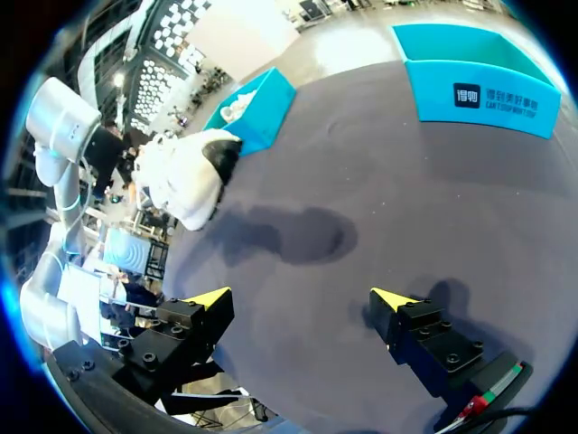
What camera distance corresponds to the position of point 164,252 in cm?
307.4

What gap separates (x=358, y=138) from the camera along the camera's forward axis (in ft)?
1.201

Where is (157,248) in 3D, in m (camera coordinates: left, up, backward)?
(2.965, -0.534, -3.063)

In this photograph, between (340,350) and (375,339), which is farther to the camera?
(340,350)

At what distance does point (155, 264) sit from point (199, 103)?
19.347ft

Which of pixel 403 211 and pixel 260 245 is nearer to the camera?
pixel 403 211

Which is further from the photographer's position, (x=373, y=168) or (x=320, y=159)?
(x=320, y=159)

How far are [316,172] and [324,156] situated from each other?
0.042 metres

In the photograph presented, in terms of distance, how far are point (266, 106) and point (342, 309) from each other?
0.574 metres

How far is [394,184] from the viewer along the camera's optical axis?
0.956 feet

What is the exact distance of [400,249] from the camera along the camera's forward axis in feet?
0.832

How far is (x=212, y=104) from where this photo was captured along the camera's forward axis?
478.4cm

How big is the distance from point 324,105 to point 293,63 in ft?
12.962

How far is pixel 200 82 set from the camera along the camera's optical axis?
4880 millimetres

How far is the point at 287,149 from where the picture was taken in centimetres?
48.8

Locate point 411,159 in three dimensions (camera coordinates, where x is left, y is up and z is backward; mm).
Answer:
(-195, 111, -285)

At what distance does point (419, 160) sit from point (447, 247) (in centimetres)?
15.8

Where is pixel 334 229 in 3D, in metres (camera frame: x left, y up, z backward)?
(-0.057, -0.012, -0.328)

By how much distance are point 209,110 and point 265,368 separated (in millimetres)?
6272

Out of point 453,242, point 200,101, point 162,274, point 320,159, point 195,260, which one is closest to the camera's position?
point 453,242

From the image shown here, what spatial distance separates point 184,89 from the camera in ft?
15.367

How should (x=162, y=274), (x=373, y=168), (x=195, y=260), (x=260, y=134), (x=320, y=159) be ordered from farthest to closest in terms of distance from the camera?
(x=162, y=274) → (x=195, y=260) → (x=260, y=134) → (x=320, y=159) → (x=373, y=168)

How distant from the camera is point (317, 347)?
26.5 cm
